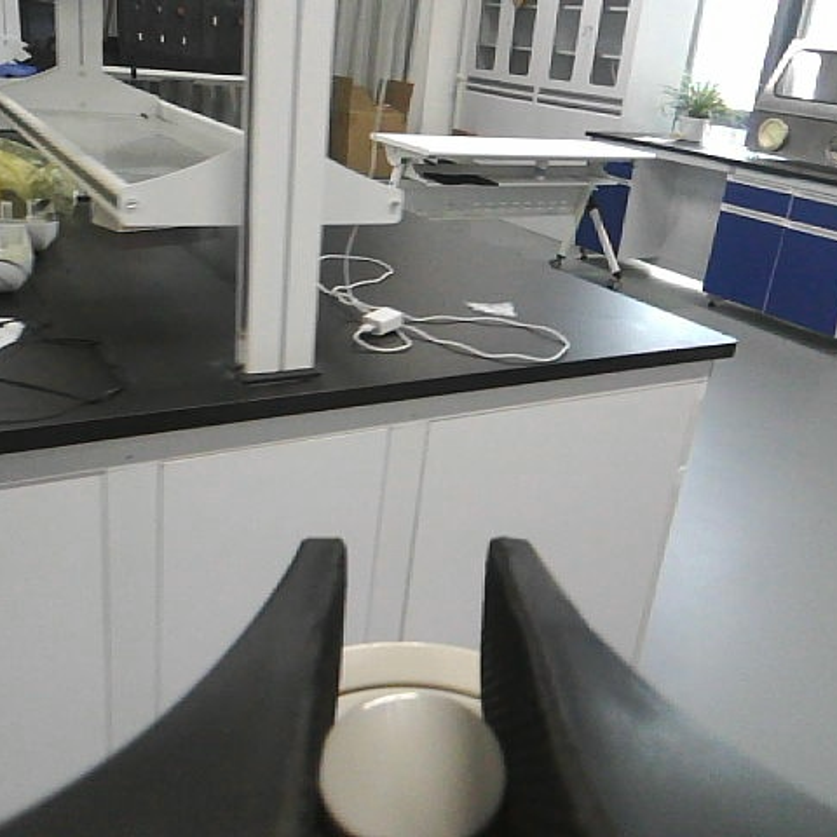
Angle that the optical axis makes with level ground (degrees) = 23
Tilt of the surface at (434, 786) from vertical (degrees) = 60
